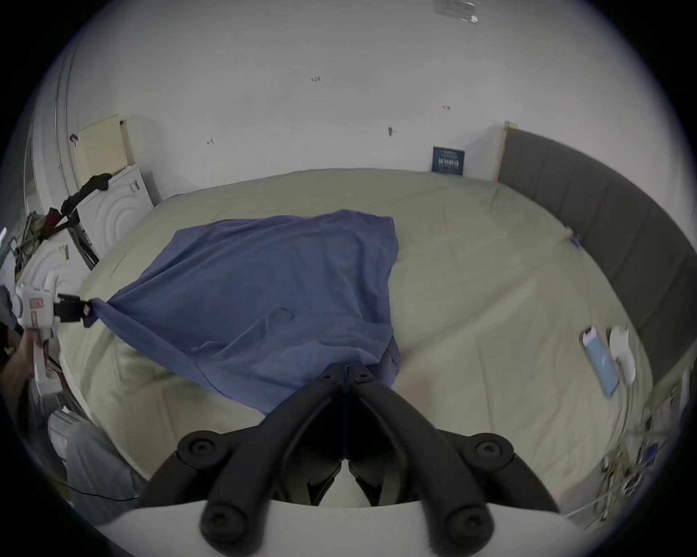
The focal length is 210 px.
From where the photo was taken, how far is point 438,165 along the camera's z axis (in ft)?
2.922

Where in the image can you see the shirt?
(334, 345)

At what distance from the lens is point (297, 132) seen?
825mm

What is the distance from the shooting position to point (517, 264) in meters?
0.329

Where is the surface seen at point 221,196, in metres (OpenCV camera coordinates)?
(-0.547, -0.355, 0.735)

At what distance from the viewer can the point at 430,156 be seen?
34.08 inches

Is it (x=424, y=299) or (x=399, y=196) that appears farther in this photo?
(x=399, y=196)

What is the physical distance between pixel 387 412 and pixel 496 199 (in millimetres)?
769

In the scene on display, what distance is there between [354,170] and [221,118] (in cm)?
79.7

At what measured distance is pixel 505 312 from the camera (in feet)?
0.855

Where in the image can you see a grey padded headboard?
[603,234]

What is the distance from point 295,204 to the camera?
22.38 inches

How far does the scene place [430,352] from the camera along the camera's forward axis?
0.235m

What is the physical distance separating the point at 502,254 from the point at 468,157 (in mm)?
808

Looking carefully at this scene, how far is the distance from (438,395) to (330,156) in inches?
41.22

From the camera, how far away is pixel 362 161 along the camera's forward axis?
918 millimetres

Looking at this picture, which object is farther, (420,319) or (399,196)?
(399,196)

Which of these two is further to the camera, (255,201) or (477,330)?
(255,201)

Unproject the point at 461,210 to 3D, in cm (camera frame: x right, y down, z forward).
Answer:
(31.4, -18.9, 49.7)
